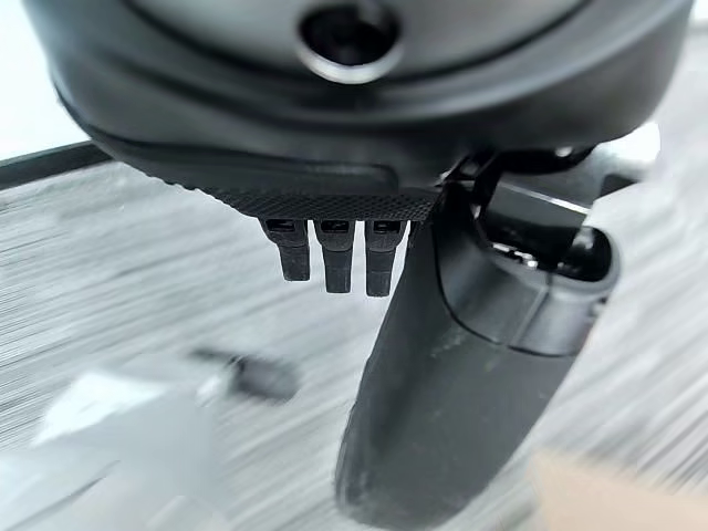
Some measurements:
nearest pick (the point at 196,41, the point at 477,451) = the point at 196,41
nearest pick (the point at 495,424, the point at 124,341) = the point at 495,424
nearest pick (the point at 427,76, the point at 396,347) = the point at 427,76
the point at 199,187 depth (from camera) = 7.0 centimeters
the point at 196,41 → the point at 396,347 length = 6.6 centimeters
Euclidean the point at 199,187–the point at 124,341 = 58.8 centimeters
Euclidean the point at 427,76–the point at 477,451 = 7.1 centimeters
